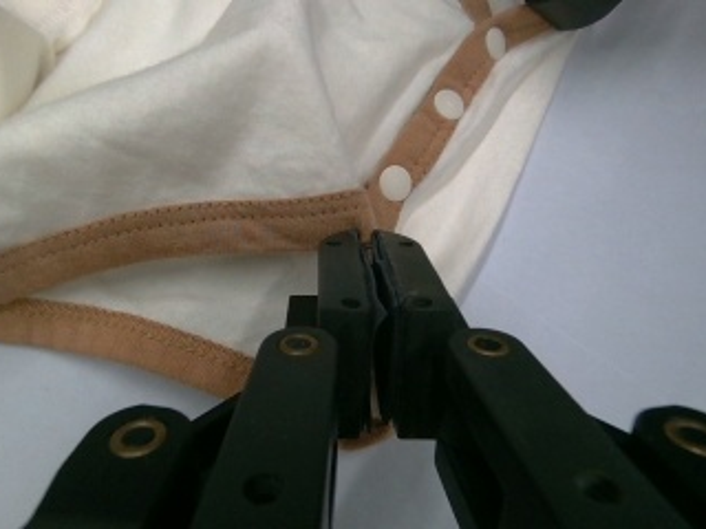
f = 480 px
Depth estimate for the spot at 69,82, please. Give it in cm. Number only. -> 12.1
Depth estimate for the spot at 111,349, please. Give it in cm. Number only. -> 9.4
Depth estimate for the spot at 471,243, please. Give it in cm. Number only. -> 12.2
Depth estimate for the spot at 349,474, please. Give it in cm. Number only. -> 10.2
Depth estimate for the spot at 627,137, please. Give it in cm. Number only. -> 14.5
